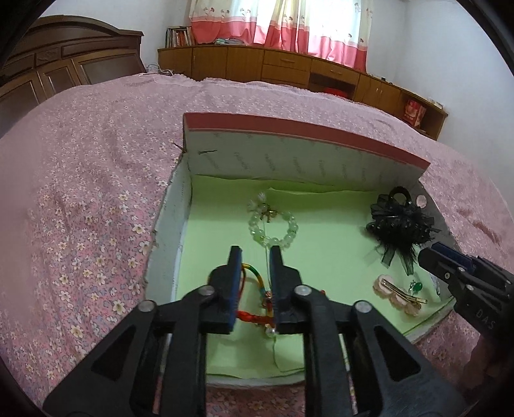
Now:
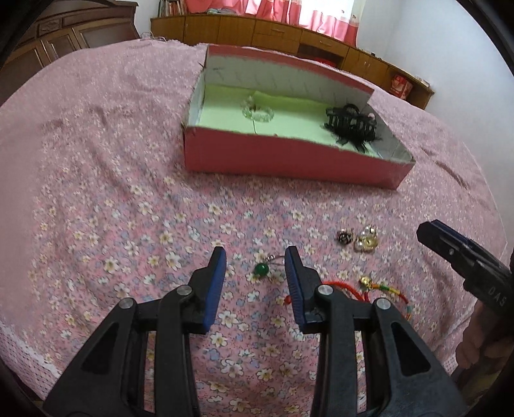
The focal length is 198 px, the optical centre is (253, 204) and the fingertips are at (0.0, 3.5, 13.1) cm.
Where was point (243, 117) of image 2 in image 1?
[251, 239]
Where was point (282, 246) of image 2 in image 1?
out of view
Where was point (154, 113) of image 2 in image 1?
[117, 233]
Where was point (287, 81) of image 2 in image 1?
[315, 165]
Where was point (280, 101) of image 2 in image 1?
[307, 197]
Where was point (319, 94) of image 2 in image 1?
[361, 178]
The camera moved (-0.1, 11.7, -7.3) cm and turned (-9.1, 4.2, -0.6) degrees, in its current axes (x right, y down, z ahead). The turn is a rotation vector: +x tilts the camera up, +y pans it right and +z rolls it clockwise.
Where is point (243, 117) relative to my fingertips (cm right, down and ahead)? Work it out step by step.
In image 1: (251, 239)
Lens distortion: too large to triangulate
Depth by eye ≈ 23.9 cm
Right of the camera ≈ -1.4 cm
Down from the camera ≈ -11.4 cm
Offset = (right, down, depth) - fingertips = (-1.4, -11.4, 23.9) - (0.0, 3.5, 13.1) = (-1.4, -14.9, 10.8) cm
Is that point where the fingertips would close? no
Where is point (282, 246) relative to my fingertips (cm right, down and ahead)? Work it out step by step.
In image 1: out of view, so can't triangulate
Depth by eye ≈ 14.3 cm
Right of the camera = (x - centre x) · depth / focal length = (282 - 253) · 14.3 / 198 = 2.1 cm
Down from the camera = (y - centre y) · depth / focal length = (246 - 204) · 14.3 / 198 = 3.0 cm
Offset = (right, down, depth) - fingertips = (2.1, 3.0, 14.3) - (0.0, 3.5, 13.1) = (2.1, -0.5, 1.2) cm
Is that point where the fingertips would close? maybe
